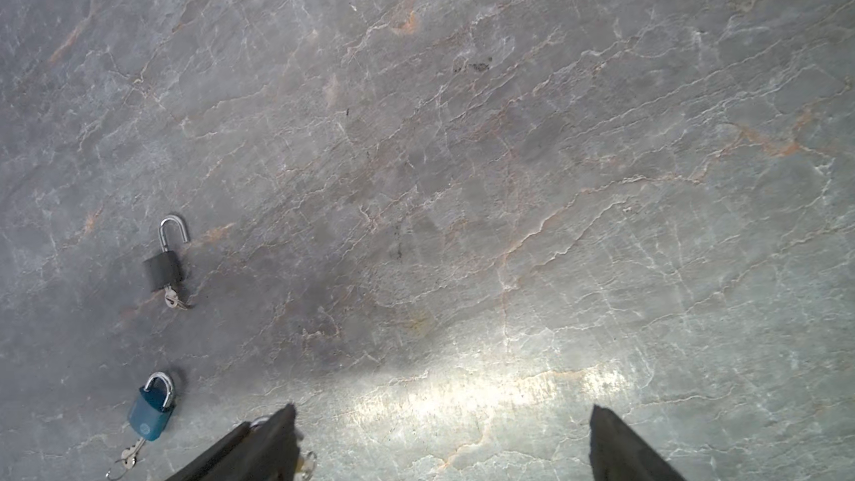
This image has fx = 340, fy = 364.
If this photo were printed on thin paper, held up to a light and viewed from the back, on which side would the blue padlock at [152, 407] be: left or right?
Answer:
right
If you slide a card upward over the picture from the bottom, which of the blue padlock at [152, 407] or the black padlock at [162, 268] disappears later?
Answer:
the black padlock
